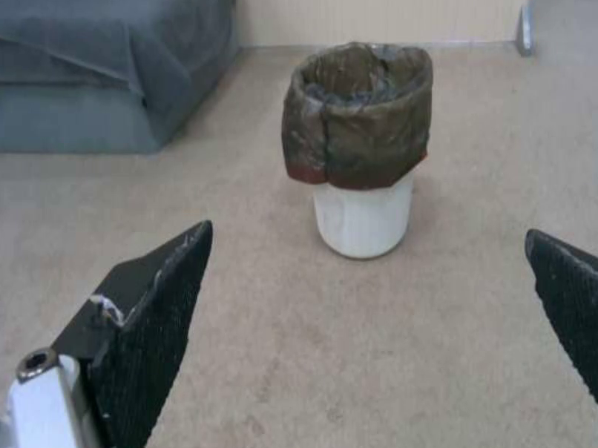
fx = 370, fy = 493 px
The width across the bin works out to 25.3 cm.
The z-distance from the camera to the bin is 58.4 cm.
